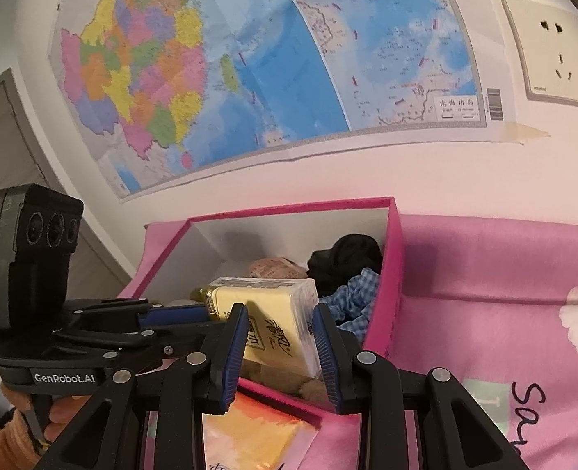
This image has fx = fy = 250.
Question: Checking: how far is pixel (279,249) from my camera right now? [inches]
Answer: The depth is 12.6 inches.

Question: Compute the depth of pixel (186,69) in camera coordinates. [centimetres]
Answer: Pixel (186,69) sits about 24.8 centimetres away.

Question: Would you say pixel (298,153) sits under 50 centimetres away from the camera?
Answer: yes

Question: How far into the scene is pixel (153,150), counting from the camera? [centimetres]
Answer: It's roughly 40.2 centimetres from the lens.

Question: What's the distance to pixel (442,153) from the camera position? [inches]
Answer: Approximately 7.6 inches.

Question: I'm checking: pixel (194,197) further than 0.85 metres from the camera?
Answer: no

